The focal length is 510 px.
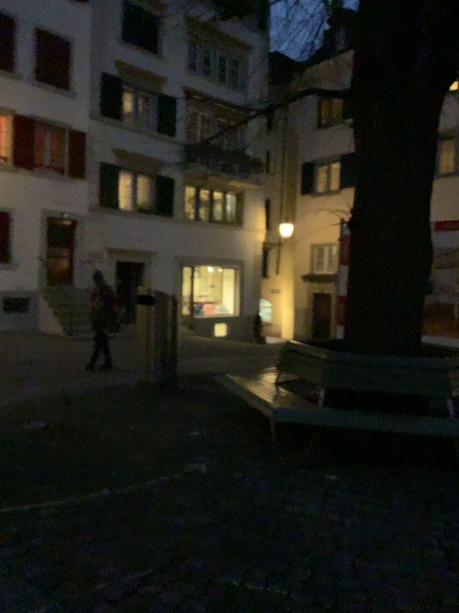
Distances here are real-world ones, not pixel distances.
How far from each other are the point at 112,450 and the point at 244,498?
1160 millimetres

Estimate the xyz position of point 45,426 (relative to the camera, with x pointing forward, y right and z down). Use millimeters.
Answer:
(4105, -1464, 1009)

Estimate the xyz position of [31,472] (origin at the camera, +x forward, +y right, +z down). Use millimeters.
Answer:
(3129, -1203, 1046)

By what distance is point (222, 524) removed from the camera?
2.56 meters

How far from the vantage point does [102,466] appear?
3285 mm

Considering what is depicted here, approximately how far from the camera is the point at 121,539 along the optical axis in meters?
2.35

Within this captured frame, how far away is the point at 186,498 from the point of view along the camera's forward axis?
2867mm

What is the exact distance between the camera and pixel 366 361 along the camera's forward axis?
3.79 m

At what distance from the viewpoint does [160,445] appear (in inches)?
147

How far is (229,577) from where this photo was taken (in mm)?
2086

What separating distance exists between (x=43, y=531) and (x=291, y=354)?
2.50 meters

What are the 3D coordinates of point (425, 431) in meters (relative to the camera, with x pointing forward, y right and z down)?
(3.42, 1.31, 0.87)

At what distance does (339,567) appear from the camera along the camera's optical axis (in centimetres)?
219

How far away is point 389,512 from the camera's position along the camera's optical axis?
9.00 ft
